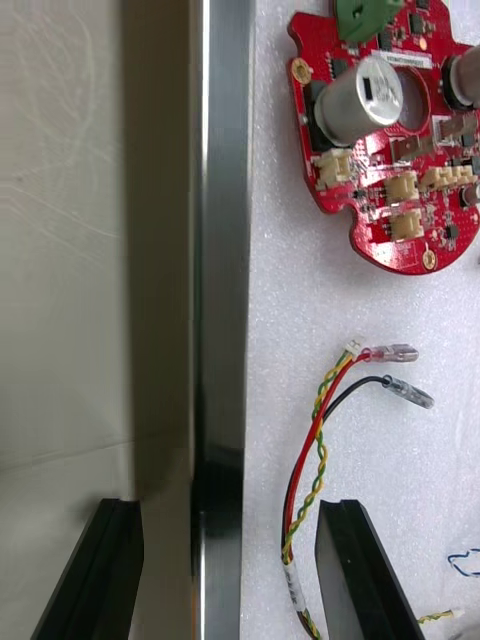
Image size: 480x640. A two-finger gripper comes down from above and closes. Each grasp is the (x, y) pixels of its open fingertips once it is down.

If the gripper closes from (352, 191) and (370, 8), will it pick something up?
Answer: Yes

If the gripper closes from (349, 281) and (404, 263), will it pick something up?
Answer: No

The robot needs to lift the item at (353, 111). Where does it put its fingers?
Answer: [[346, 5], [363, 180]]

